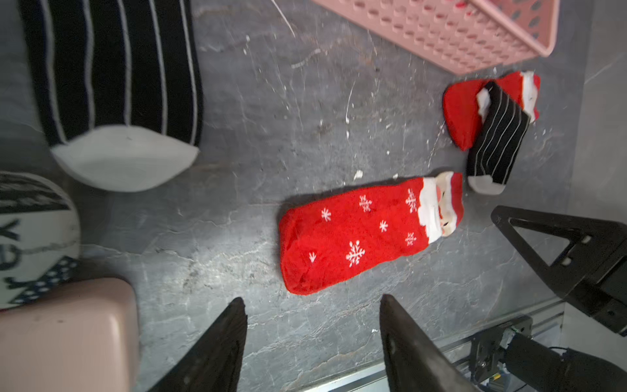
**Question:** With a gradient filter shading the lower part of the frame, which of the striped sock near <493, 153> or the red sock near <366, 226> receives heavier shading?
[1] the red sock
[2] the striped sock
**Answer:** 1

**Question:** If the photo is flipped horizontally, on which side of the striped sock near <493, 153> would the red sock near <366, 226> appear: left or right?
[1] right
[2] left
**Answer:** 1

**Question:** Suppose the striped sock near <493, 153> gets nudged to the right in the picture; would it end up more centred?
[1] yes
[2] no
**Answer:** 2

